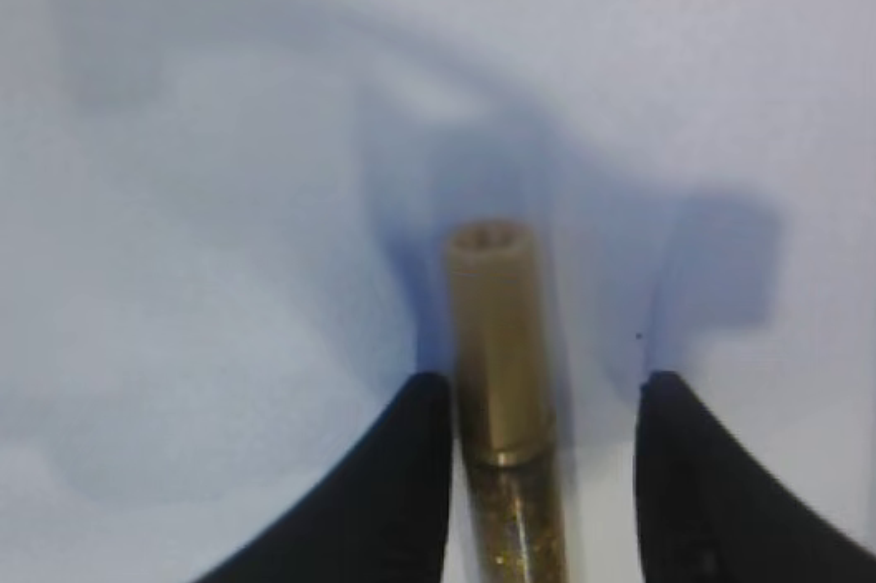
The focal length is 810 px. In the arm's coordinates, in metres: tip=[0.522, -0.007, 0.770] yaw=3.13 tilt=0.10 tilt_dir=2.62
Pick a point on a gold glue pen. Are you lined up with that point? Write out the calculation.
Gold glue pen: pixel (500, 409)
Where the gripper would land: (546, 431)
Offset right in the image: about -0.007 m
Offset up in the image: about 0.008 m
Image right, in the arm's axes = (cos(yaw), sin(yaw)) = (cos(3.13), sin(3.13)) = (-1.000, 0.012)
Image up, in the arm's axes = (-sin(yaw), cos(yaw)) = (-0.012, -1.000)
Move = offset right * image right + offset up * image up = -0.007 * (-1.000, 0.012) + 0.008 * (-0.012, -1.000) = (0.007, -0.008) m
Goal = tip + move = (0.522, -0.007) + (0.007, -0.008) = (0.529, -0.015) m
Length of the move = sqrt(0.007^2 + (-0.008)^2) = 0.011 m
Lined up (within 0.02 m)? 0.011 < 0.02, so yes
